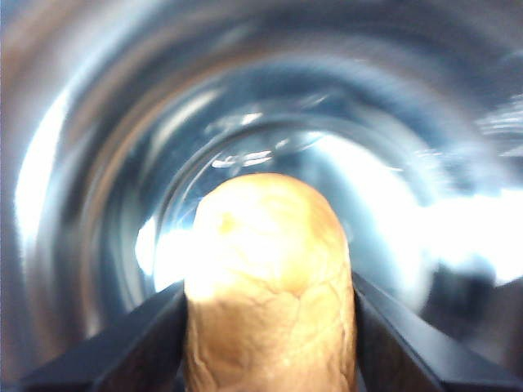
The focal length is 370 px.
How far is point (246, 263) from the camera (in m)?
0.094
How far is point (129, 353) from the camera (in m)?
0.077
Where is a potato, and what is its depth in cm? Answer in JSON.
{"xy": [271, 326], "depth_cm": 9.0}
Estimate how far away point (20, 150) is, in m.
0.120
